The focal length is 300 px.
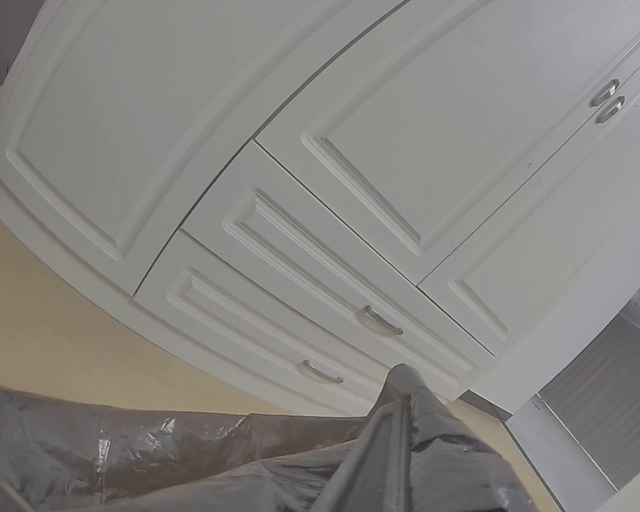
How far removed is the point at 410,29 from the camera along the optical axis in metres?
0.371

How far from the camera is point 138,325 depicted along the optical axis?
0.568 m

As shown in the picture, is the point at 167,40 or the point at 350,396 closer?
the point at 167,40

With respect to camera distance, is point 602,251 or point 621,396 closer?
point 602,251

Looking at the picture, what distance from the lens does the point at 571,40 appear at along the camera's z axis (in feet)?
1.168

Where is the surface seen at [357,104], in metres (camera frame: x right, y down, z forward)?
(0.047, -0.228, 0.422)

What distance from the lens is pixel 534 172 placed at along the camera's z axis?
477mm

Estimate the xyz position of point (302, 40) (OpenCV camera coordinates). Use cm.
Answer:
(-4.1, -30.3, 37.9)

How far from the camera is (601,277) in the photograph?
1348mm

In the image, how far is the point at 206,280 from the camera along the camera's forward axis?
20.92 inches

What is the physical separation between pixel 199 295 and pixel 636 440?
23.314 feet

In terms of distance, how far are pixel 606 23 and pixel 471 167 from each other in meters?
0.469

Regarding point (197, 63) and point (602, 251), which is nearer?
point (197, 63)

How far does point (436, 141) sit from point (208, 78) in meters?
0.365

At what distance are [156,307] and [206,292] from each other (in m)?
0.109

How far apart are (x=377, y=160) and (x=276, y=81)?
0.194m

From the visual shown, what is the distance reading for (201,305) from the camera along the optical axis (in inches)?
21.72

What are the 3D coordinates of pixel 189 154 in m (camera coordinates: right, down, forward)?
(-0.201, -0.148, 0.441)

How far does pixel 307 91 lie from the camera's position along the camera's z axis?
41.1cm

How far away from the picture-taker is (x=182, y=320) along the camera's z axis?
0.563 meters

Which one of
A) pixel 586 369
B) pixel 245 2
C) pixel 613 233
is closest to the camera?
pixel 245 2

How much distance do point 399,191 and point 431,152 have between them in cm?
8.5

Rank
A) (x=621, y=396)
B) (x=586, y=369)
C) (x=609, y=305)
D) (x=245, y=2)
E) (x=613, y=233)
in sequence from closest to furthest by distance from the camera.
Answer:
(x=245, y=2), (x=613, y=233), (x=609, y=305), (x=621, y=396), (x=586, y=369)
